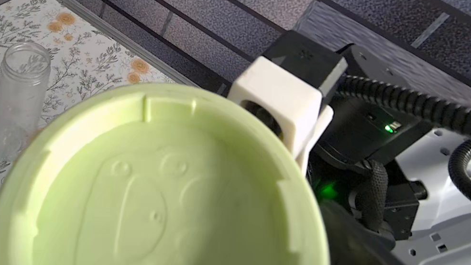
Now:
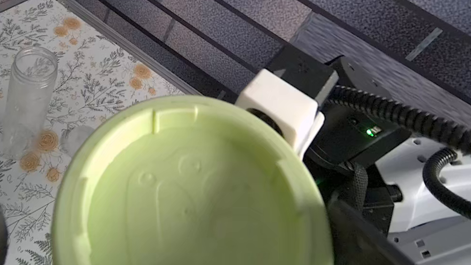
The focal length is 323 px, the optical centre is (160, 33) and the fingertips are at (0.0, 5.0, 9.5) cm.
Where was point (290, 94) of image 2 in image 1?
[289, 83]
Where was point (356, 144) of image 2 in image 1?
[374, 141]
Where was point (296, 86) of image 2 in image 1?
[297, 74]
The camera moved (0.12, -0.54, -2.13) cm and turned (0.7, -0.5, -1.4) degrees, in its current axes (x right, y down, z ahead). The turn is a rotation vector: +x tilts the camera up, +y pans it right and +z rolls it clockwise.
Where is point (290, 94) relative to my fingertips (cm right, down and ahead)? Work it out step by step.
In image 1: (289, 83)
Lens distortion: small
Without the rotation = (289, 83) rotated by (-0.7, 0.5, 1.4) degrees = (291, 90)
Shift in y = 90 - 94 = -4 px, too small to triangulate
Depth ≈ 14.7 cm
Right of the camera ≈ 5.9 cm
Down from the camera ≈ 2.6 cm
Offset = (right, down, depth) - fingertips = (5.9, 2.6, 14.7) - (0.0, 5.0, 9.5) = (5.9, -2.4, 5.2) cm
Would the fingertips close on that exact spot? no
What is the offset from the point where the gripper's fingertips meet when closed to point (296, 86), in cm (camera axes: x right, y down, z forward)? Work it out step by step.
In image 1: (297, 74)
Lens distortion: small
Without the rotation = (297, 74) rotated by (-0.7, 0.5, 1.4) degrees = (299, 82)
Shift in y = 82 - 86 = -4 px, too small to triangulate
Depth ≈ 15.1 cm
Right of the camera ≈ 6.3 cm
Down from the camera ≈ 2.3 cm
Offset = (right, down, depth) - fingertips = (6.3, 2.3, 15.1) - (0.0, 5.0, 9.5) = (6.3, -2.7, 5.6) cm
Would the fingertips close on that exact spot? no
